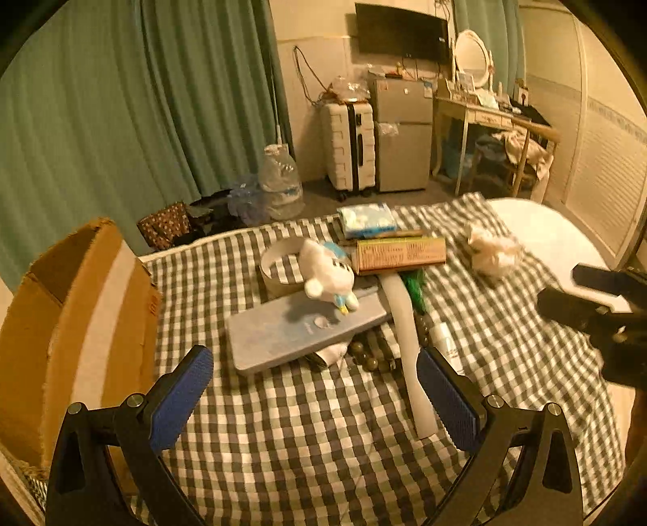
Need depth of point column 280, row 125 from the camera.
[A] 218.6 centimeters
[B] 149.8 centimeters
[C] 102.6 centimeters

[B]

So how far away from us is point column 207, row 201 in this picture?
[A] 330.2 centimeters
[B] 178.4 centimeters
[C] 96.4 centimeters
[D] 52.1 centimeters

[B]

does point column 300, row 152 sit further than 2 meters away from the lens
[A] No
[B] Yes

[A]

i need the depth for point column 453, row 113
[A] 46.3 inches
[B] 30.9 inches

[A]

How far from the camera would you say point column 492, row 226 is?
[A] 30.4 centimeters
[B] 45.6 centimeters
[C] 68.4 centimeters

[A]

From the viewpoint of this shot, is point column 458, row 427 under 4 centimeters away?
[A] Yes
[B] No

[B]

